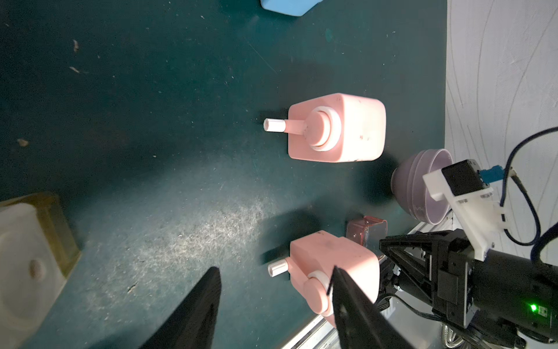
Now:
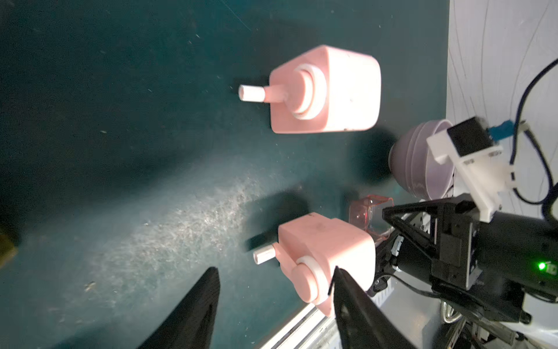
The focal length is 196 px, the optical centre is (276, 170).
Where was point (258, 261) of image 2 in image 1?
[273, 274]
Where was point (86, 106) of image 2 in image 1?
[143, 135]
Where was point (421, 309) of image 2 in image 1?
[422, 331]
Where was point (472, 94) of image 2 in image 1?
[469, 123]
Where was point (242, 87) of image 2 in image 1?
[268, 121]
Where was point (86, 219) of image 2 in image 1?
[134, 230]
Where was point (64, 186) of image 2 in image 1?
[120, 201]
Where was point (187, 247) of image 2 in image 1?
[212, 257]
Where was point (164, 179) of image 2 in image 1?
[198, 197]
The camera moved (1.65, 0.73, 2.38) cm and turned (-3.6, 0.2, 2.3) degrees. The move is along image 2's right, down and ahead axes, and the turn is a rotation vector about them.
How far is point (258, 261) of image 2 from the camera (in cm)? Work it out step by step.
In image 1: (273, 274)
Lens distortion: small, but non-square pixels can throw off triangulation
Depth by eye ≈ 18.3 cm
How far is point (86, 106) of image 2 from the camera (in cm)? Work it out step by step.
In image 1: (143, 135)
Lens distortion: small
Corrected for the turn = (143, 135) rotated by (3.6, -0.2, -2.3) degrees = (139, 128)
Shift in x = 139 - 86 = 53 px
Pixels from centre = 139 - 276 = -137 px
Depth = (focal length × move right - pixels from centre × move ahead) / shift = (196 × 1.65 - (-137) × 2.38) / 53 = (323.4 - (-326.06)) / 53 = 649.46 / 53 = 12.3 cm
